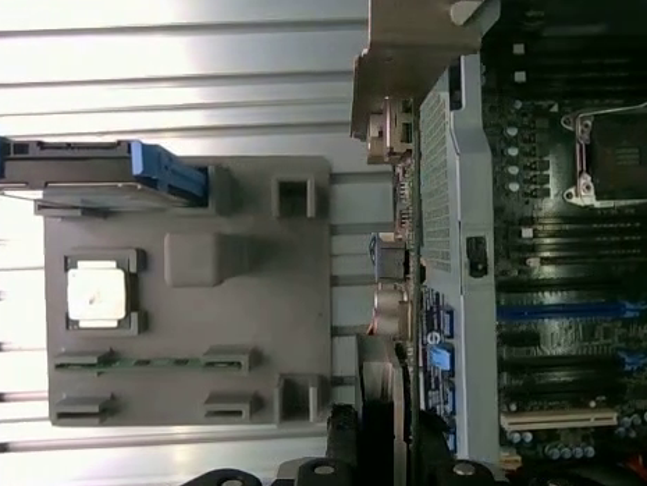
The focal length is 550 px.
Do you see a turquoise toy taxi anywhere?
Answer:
no
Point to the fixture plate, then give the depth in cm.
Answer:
(192, 340), 42.8 cm
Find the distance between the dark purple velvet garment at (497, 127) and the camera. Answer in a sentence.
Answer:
I can't find the dark purple velvet garment in this picture.
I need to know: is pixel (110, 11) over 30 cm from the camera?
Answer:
yes
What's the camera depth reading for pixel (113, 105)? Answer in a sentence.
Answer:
Measured from the camera, pixel (113, 105) is 44.0 cm away.
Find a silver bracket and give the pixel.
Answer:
(404, 60)
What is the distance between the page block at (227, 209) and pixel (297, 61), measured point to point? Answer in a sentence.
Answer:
I don't see the page block anywhere in the frame.
